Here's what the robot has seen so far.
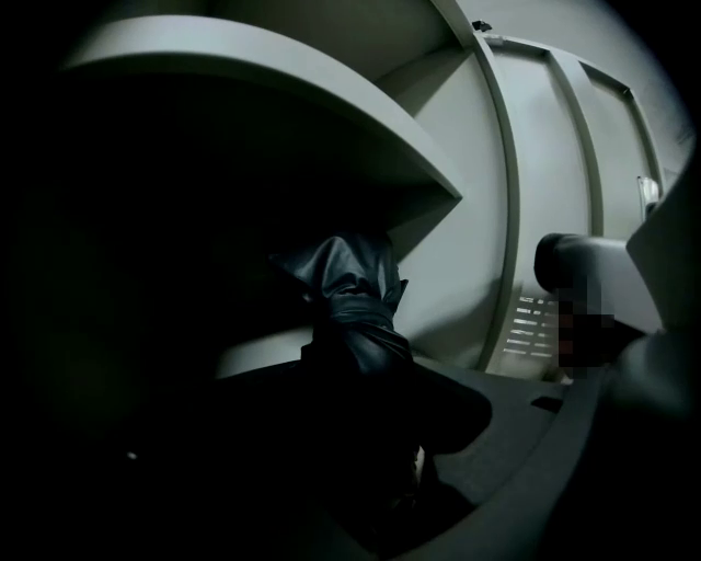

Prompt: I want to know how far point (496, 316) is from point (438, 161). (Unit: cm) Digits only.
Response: 14.6

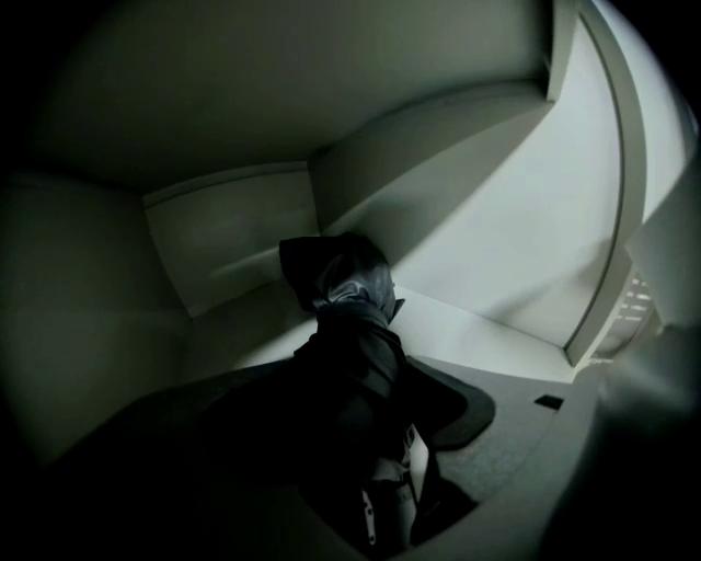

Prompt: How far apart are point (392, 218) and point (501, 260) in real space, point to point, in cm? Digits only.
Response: 12.5

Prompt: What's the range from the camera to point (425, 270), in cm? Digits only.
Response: 18.7

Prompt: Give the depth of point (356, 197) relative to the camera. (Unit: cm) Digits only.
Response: 22.3

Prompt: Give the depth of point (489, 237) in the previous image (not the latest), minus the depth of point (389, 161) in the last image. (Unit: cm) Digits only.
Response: -2.9

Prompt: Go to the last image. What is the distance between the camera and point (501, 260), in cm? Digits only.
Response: 11.7

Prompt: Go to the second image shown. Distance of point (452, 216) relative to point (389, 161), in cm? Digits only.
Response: 9.3

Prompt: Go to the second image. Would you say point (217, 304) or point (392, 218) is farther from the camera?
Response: point (217, 304)

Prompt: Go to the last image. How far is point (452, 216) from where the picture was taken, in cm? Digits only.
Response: 13.6

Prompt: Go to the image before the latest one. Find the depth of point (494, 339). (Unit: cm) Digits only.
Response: 12.7

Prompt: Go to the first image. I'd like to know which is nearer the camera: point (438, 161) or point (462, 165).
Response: point (438, 161)

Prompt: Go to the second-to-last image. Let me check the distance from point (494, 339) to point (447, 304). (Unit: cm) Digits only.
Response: 6.3

